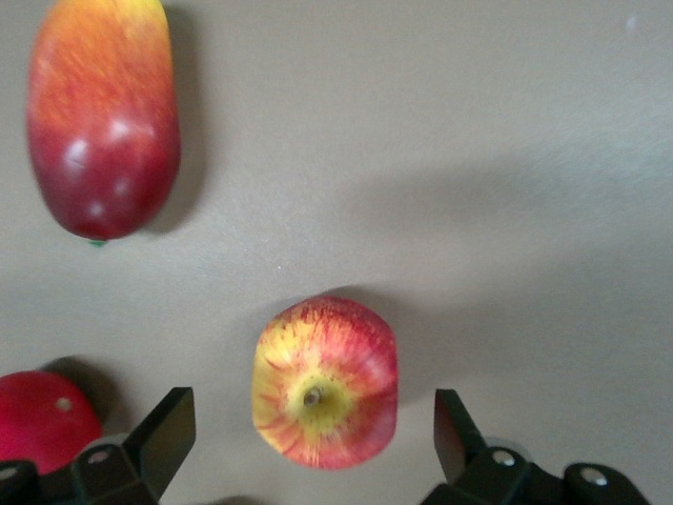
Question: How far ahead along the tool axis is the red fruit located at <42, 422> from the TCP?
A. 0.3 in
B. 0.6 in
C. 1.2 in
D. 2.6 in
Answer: C

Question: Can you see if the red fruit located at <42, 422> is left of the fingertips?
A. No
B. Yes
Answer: B

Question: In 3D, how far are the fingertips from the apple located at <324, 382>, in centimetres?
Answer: 1.4 cm

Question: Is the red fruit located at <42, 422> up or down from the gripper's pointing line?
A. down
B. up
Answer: A

